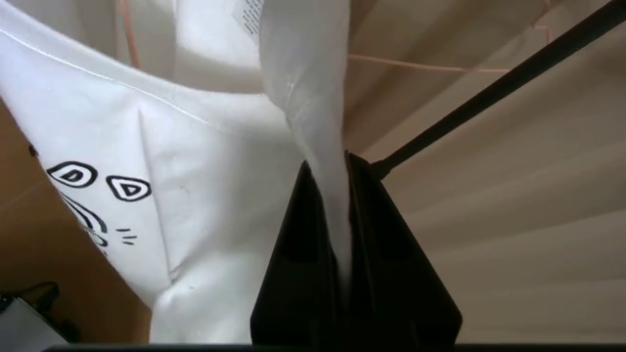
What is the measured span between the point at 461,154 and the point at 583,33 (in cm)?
44.1

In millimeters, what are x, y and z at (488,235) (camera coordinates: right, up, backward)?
(432, -140, -755)

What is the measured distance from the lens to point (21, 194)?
918mm

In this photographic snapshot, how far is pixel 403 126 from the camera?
72.8 cm

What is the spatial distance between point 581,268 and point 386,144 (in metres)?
0.49

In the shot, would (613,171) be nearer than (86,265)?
Yes

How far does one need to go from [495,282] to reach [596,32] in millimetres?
765

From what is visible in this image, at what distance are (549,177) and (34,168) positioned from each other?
1.35 metres

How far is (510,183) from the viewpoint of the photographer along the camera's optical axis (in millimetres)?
634

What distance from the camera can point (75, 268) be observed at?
90.9 centimetres

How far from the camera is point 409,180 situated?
83.0cm

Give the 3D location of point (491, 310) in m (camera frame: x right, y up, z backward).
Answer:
(0.539, -0.396, -0.922)

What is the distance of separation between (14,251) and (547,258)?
1368 millimetres

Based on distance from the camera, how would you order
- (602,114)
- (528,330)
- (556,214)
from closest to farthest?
(602,114), (556,214), (528,330)

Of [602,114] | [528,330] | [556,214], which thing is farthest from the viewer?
[528,330]

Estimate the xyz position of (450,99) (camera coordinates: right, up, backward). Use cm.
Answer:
(27.4, 15.3, -61.0)

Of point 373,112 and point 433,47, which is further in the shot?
point 373,112

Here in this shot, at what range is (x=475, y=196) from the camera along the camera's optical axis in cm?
71.2

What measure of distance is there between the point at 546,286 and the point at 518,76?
67.0 centimetres

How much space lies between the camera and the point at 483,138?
61.3 cm

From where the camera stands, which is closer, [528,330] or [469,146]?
[469,146]

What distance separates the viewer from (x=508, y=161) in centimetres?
61.0

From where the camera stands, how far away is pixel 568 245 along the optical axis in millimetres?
629
